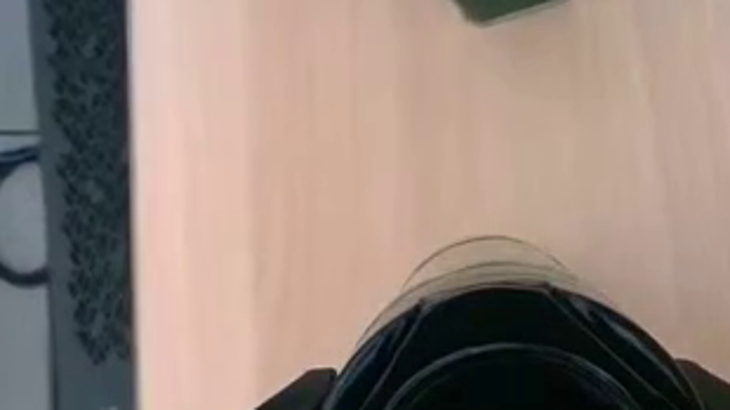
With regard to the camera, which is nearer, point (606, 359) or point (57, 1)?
point (606, 359)

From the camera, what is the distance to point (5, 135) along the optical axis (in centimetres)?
163.1

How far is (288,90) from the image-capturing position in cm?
24.5

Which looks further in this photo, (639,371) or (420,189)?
(420,189)

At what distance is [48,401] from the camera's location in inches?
58.05

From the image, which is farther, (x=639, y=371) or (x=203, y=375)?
(x=203, y=375)

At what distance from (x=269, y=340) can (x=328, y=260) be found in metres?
0.031

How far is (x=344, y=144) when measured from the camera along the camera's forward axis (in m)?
0.232

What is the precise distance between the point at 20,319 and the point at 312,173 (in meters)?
1.477

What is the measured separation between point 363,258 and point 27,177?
4.973ft

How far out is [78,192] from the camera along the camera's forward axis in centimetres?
69.6

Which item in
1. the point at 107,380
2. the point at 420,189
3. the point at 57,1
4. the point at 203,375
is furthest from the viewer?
the point at 57,1

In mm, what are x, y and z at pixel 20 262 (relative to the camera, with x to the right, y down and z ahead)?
(-675, 117, 1562)

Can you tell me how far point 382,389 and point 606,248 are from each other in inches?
4.86

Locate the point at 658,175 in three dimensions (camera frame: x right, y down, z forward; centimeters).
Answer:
(7.4, -0.7, 18.7)

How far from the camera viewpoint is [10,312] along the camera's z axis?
61.15 inches

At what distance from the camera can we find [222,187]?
0.252 meters

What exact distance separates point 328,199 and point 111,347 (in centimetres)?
48.0

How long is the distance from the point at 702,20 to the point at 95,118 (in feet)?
1.979

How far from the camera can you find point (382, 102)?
22.8 cm

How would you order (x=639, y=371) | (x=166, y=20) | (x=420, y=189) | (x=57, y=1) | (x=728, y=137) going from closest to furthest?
(x=639, y=371), (x=728, y=137), (x=420, y=189), (x=166, y=20), (x=57, y=1)

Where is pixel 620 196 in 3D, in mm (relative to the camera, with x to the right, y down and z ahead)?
(65, -2, 191)

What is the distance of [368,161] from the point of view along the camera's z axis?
227 millimetres
